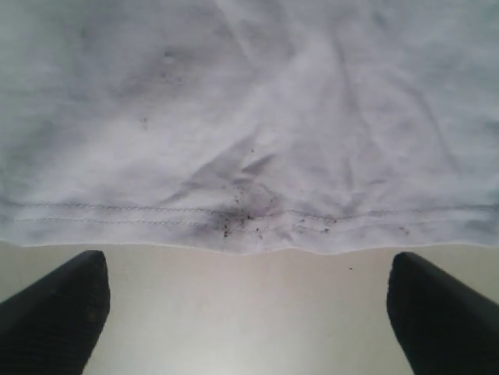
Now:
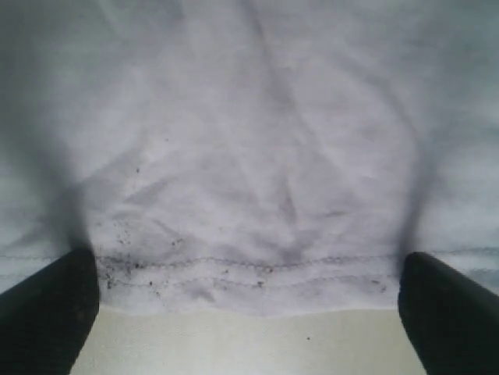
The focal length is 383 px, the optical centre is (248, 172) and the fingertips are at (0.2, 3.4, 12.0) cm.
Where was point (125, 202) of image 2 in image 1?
[242, 172]
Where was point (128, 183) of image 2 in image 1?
[245, 159]
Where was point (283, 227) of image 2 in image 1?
[344, 191]
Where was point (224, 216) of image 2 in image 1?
[305, 183]
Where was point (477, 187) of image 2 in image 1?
[476, 163]
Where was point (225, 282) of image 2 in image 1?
[301, 228]
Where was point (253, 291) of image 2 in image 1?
[321, 235]
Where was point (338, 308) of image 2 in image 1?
[375, 246]
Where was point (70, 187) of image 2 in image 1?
[206, 162]
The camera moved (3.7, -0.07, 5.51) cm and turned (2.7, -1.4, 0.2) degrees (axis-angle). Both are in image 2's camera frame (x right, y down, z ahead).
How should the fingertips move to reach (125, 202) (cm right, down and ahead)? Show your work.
Match in image 1: (242, 172)
Lens distortion: small
With the camera's turn undone = (242, 172) rotated by (-2.7, 1.4, -0.2) degrees = (251, 190)
Parallax in x = 251 − 125 = 126 px
Pixels from centre = 251 − 248 = 3 px
Depth = (focal length × move right − pixels from centre × move ahead) / parallax = (383 × 3.7 − 3 × 5.51) / 126 = (1417.1 − 16.53) / 126 = 1400.57 / 126 = 11.1 cm
Right of the camera = (x − centre x) × depth / focal length = (125 − 248) × 11.1 / 383 = -3.6 cm
Down from the camera = (y − centre y) × depth / focal length = (202 − 172) × 11.1 / 383 = 0.9 cm
Offset = (right, down, depth) − fingertips = (-3.6, 0.9, 11.1) − (0.2, 3.4, 12.0) = (-3.8, -2.5, -0.9) cm
Between the fingers? no
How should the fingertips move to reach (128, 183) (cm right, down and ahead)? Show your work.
Match in image 1: (245, 159)
Lens distortion: small
With the camera's turn undone = (245, 159) rotated by (-2.7, 1.4, -0.2) degrees = (254, 177)
Parallax in x = 254 − 128 = 126 px
Pixels from centre = 254 − 248 = 6 px
Depth = (focal length × move right − pixels from centre × move ahead) / parallax = (383 × 3.7 − 6 × 5.51) / 126 = (1417.1 − 33.06) / 126 = 1384.04 / 126 = 11.0 cm
Right of the camera = (x − centre x) × depth / focal length = (128 − 248) × 11.0 / 383 = -3.4 cm
Down from the camera = (y − centre y) × depth / focal length = (183 − 172) × 11.0 / 383 = 0.3 cm
Offset = (right, down, depth) − fingertips = (-3.4, 0.3, 11.0) − (0.2, 3.4, 12.0) = (-3.6, -3.1, -1.0) cm
Between the fingers? no
